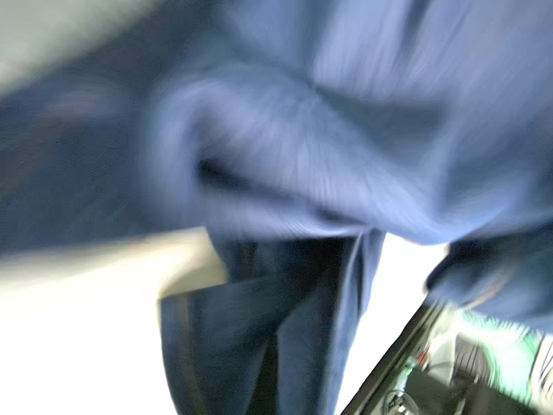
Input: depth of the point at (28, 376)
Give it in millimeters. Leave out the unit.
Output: 104
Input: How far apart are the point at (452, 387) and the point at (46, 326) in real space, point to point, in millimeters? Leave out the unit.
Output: 459
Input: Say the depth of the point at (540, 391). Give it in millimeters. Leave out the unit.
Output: 487
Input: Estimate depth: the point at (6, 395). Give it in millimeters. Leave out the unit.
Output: 101
